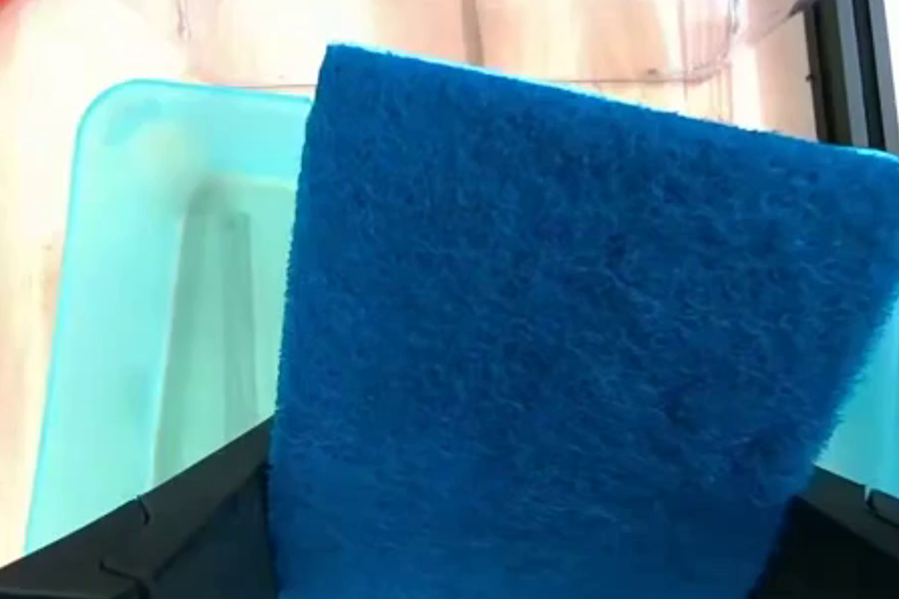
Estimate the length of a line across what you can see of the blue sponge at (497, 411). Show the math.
True size ≈ 6.1 cm
Opposite edges: (279, 367), (810, 475)
Size in pixels = sqrt((810 - 279)^2 + (475 - 367)^2) = 542 px
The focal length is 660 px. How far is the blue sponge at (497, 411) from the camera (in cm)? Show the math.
Depth = focal length * true size / size in pixels = 660 * 6.1 / 542 = 7.4 cm
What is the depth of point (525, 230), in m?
0.07
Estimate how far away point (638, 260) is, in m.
0.07
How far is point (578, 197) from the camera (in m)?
0.07
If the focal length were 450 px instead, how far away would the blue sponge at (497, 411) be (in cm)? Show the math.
Depth = focal length * true size / size in pixels = 450 * 6.1 / 542 = 5.1 cm
